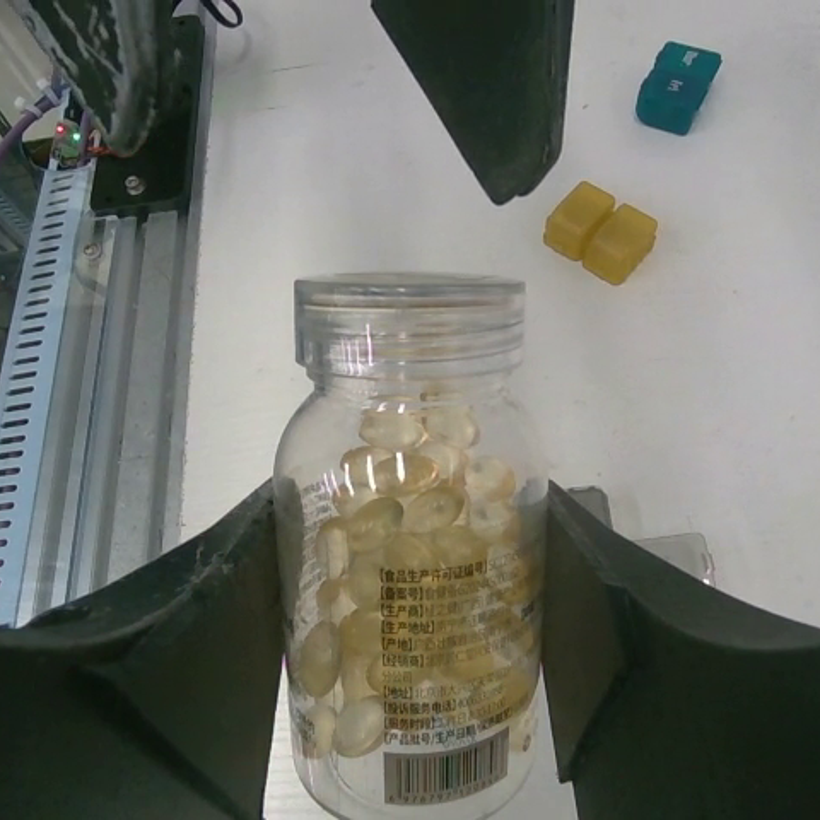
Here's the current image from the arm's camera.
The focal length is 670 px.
How much is the width of the teal container at pixel [679, 86]?
41 mm
Actual length of the teal container at pixel [679, 86], please.
60 mm
Checking: how far is the amber-yellow container at pixel [602, 231] from my camera right now?
391 mm
